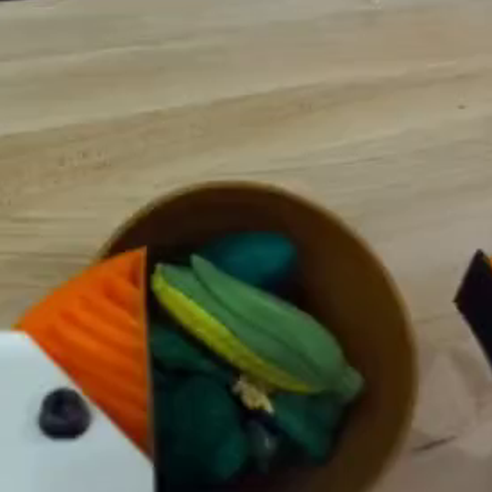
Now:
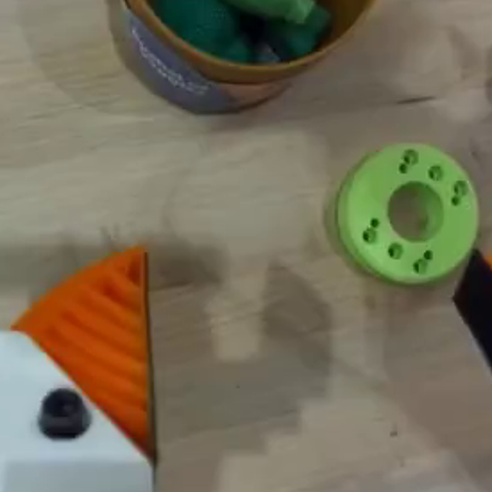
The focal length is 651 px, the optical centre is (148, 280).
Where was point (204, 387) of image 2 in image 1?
out of view
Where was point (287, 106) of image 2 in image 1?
hidden
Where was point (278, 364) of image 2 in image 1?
out of view
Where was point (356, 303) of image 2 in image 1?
out of view
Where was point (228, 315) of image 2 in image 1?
out of view
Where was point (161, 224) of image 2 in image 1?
out of view
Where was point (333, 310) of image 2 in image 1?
out of view
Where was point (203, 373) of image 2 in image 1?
out of view
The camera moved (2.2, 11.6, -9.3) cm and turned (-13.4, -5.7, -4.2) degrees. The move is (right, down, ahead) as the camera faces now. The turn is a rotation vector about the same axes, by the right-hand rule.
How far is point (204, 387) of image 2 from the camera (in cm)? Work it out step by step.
In image 1: out of view, so can't triangulate
Estimated depth ≈ 39.8 cm
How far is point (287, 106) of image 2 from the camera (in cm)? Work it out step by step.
In image 1: hidden, so can't triangulate
Estimated depth ≈ 43.9 cm
